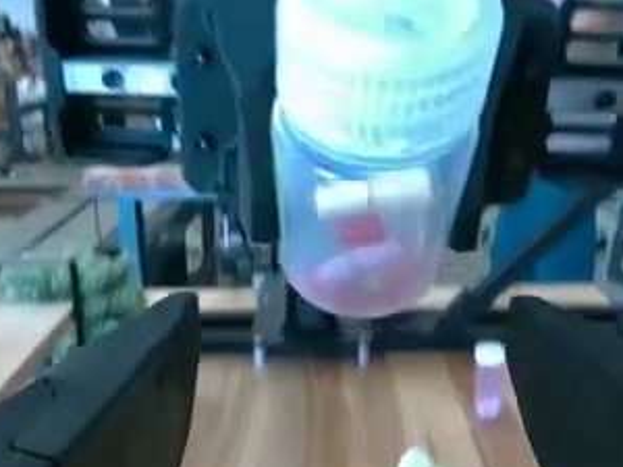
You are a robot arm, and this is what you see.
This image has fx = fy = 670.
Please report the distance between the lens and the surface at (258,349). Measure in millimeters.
696 millimeters
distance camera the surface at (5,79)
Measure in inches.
203.4 inches
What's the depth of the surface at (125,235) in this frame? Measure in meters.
1.811 meters
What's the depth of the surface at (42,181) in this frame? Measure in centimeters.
516.8 centimeters
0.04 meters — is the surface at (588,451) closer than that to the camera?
No
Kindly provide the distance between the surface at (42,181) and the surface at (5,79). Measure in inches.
33.6 inches
